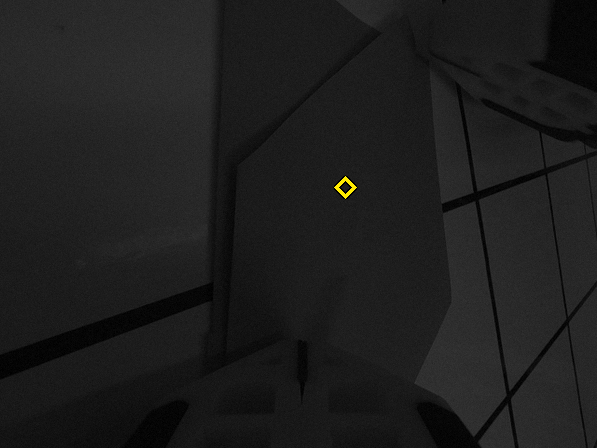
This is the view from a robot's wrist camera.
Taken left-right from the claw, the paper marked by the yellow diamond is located 1.3 cm right.
